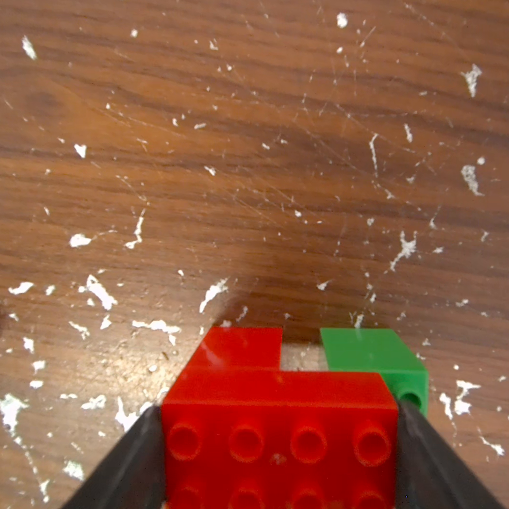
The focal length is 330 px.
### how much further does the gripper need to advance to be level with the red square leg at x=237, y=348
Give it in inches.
roughly 1.1 inches

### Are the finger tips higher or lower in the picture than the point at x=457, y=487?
higher

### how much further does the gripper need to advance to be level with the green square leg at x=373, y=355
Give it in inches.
roughly 1.0 inches

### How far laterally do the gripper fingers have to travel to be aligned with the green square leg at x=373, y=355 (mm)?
37 millimeters to the right

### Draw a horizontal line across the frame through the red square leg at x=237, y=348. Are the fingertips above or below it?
below

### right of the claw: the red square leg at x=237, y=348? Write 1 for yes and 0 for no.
0

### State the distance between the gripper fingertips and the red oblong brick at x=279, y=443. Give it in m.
roughly 0.010 meters

